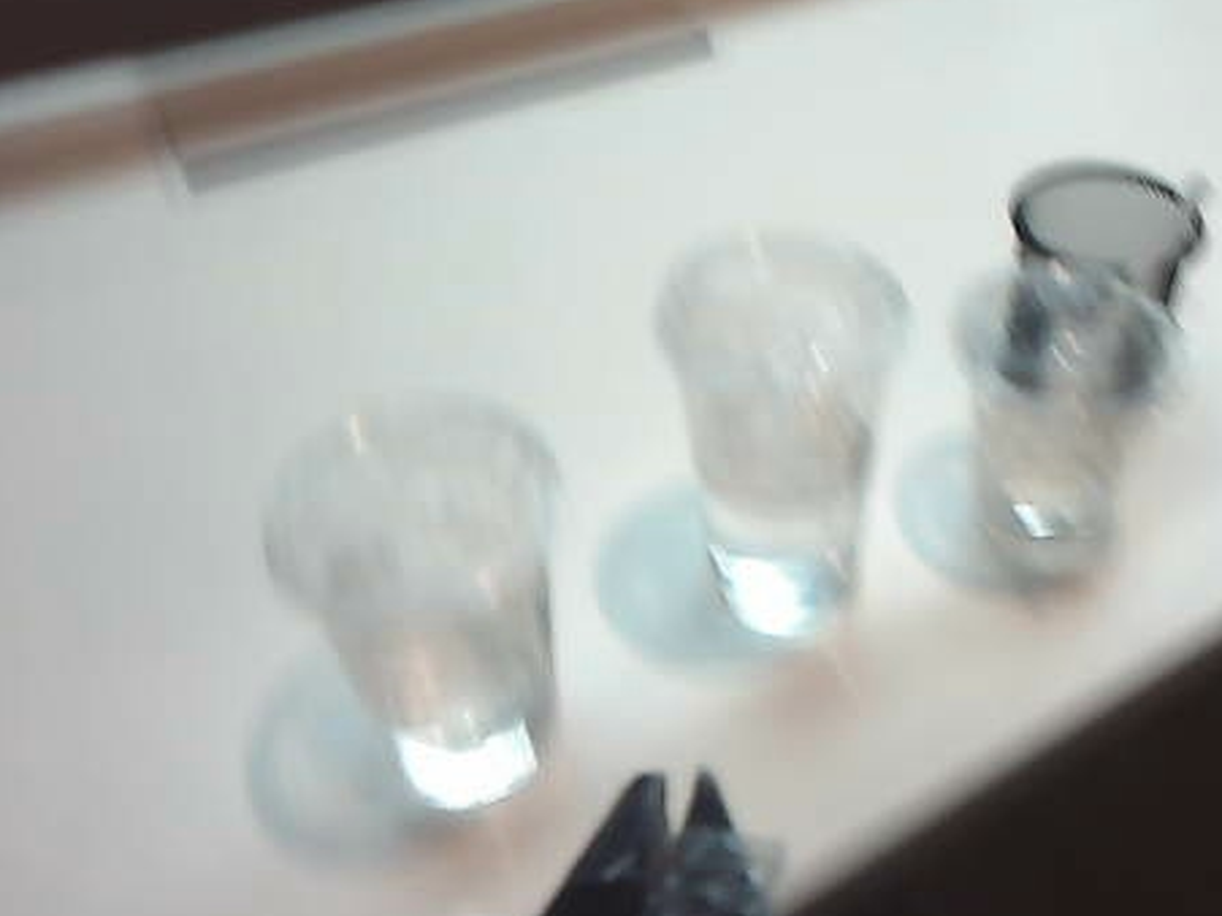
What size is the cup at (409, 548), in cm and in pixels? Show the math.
Physical size ≈ 14.4 cm
Opposite edges: (409, 399), (409, 784)
Apparent size = 784 - 399 = 385 px
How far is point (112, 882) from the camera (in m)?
0.438
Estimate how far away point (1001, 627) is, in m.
0.528
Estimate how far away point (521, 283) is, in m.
0.709
